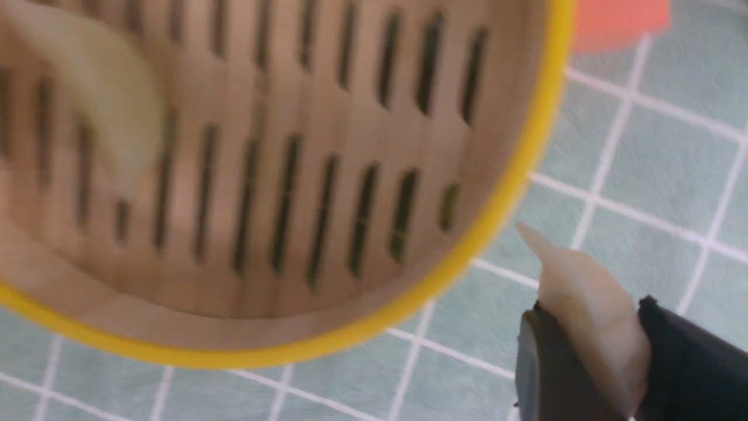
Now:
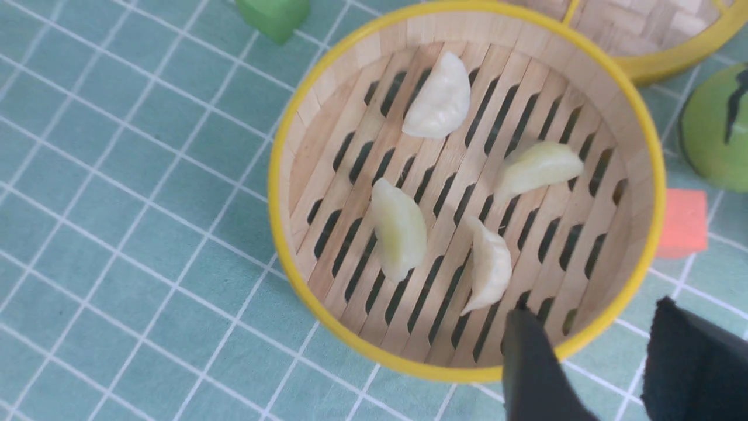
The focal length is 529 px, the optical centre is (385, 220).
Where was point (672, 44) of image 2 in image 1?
out of view
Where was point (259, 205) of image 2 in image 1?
out of view
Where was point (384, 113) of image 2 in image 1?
out of view
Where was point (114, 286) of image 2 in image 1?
out of view
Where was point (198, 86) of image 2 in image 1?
out of view
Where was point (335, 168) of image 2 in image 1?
out of view
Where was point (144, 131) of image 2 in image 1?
out of view
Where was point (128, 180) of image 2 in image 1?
out of view
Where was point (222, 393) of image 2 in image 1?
out of view
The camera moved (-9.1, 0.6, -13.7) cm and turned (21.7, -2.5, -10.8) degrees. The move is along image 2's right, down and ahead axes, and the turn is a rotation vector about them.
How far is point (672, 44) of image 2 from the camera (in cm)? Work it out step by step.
Match in image 1: out of view, so can't triangulate
Estimated depth ≈ 34.2 cm
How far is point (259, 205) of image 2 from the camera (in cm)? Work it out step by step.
Match in image 1: out of view, so can't triangulate
Estimated depth ≈ 36.2 cm
